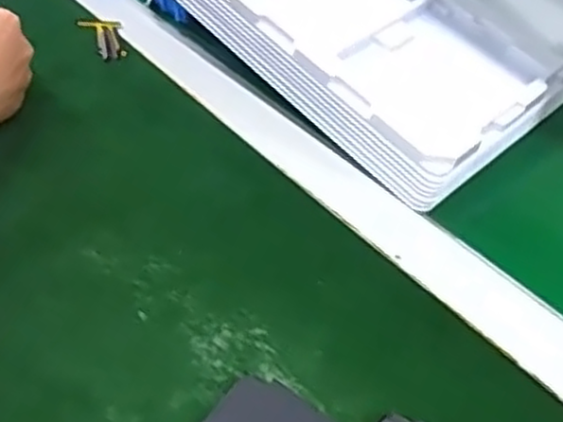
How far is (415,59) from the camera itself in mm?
501

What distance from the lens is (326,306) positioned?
0.438m

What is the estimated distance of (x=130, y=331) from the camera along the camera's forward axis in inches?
16.20

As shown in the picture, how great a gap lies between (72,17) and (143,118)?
6.30 inches

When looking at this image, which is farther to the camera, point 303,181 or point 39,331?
point 303,181

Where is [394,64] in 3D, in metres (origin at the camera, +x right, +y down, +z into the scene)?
(0.075, -0.097, 0.494)

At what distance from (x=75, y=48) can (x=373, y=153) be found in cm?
27.0

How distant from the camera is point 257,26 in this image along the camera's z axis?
49.9 cm

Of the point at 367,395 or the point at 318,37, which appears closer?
the point at 367,395

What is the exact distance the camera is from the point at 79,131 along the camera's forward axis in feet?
1.730

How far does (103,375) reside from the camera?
0.393 meters

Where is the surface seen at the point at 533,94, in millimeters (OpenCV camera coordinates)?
(165, -77, 493)

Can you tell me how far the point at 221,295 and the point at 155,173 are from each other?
110 millimetres

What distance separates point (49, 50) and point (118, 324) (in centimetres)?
26.6

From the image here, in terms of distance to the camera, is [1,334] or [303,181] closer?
[1,334]

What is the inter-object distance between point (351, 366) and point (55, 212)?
210 millimetres

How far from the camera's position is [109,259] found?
0.455 metres

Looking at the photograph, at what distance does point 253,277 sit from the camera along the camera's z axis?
1.495 feet

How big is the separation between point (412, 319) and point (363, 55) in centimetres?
17.6

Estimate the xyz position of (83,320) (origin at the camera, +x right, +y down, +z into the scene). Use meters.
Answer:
(-0.107, 0.058, 0.416)

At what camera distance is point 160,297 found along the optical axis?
42.6cm
